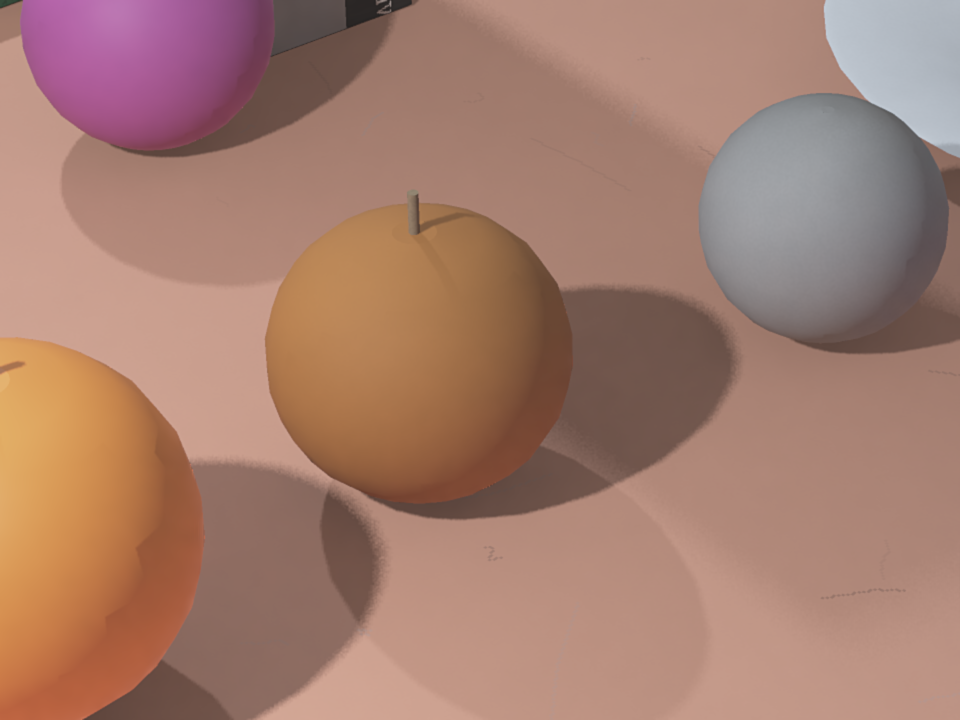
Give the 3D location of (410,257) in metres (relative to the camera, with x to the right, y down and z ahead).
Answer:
(-0.015, -0.022, 0.714)

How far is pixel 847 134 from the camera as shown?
2.500 feet

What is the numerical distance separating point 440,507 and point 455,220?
6.6 centimetres

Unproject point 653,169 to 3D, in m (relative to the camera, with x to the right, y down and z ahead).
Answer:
(0.046, -0.050, 0.864)

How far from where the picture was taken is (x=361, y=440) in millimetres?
713

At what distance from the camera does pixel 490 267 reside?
0.716m

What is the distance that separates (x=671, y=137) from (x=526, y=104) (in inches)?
1.69

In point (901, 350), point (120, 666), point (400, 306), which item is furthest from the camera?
point (901, 350)

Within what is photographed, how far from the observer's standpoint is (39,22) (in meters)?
0.845

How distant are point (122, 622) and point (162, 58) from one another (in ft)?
0.748

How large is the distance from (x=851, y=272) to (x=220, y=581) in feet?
0.534

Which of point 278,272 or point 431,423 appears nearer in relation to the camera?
point 431,423

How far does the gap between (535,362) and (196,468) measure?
0.300 feet

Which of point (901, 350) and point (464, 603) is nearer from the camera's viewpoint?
point (464, 603)

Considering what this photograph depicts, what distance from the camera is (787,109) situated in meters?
0.772

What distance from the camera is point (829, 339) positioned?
2.555ft

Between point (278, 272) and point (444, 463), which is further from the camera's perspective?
point (278, 272)

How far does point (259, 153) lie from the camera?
0.875 meters

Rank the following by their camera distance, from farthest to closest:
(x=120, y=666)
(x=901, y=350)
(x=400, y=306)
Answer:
(x=901, y=350), (x=400, y=306), (x=120, y=666)

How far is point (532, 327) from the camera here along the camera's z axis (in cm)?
71.6

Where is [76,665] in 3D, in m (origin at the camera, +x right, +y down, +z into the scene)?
(-0.079, 0.060, 0.646)

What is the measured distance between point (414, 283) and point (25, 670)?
126 mm

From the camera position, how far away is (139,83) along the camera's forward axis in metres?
0.839
